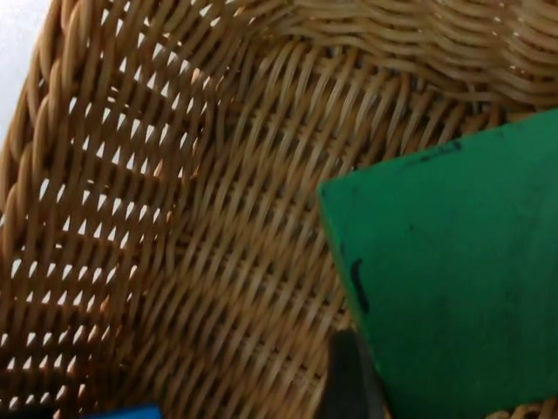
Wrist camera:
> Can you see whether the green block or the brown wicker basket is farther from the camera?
the brown wicker basket
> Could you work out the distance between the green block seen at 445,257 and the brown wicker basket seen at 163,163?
10.9 cm
